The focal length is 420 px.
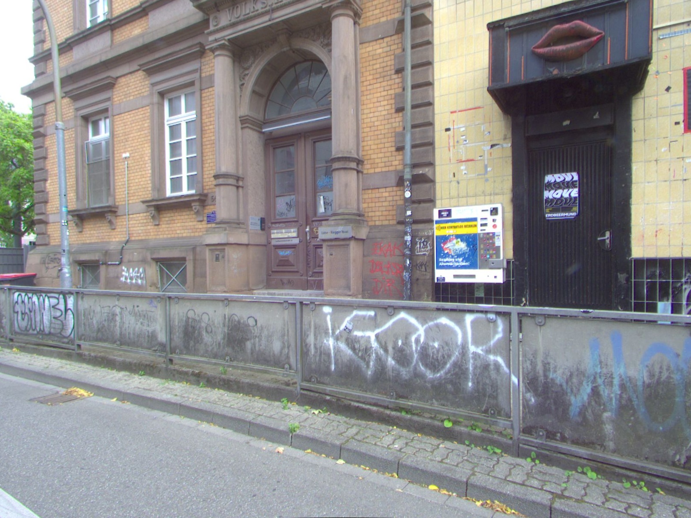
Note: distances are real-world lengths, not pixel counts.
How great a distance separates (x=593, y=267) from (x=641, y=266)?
0.59 m

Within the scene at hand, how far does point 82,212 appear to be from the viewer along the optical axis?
10.7m

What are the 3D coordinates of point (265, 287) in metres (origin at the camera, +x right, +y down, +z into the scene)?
(-1.64, 0.56, 8.72)

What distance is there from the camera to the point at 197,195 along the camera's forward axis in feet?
28.7

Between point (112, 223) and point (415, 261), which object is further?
point (112, 223)

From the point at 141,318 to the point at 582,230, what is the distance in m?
6.01

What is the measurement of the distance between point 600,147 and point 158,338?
6247 millimetres

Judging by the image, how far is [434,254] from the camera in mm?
6428

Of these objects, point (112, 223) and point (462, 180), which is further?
point (112, 223)

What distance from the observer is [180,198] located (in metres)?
8.97

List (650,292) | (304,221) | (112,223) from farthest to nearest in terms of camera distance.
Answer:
(112,223), (304,221), (650,292)

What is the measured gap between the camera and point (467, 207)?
251 inches

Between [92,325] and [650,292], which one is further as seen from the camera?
[92,325]

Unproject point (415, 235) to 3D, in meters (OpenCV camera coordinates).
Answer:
(1.08, -0.35, 6.54)

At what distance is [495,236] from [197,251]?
5936 millimetres

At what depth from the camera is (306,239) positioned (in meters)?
8.29

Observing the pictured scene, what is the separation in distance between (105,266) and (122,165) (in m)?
2.39

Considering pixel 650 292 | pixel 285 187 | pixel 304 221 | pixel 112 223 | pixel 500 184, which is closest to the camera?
pixel 650 292

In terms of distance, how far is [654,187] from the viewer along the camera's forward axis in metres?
5.28

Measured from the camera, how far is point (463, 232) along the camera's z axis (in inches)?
232

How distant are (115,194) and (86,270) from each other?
2173mm

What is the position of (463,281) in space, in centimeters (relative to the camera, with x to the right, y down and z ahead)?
(164, 30, 591)

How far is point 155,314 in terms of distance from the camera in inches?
214
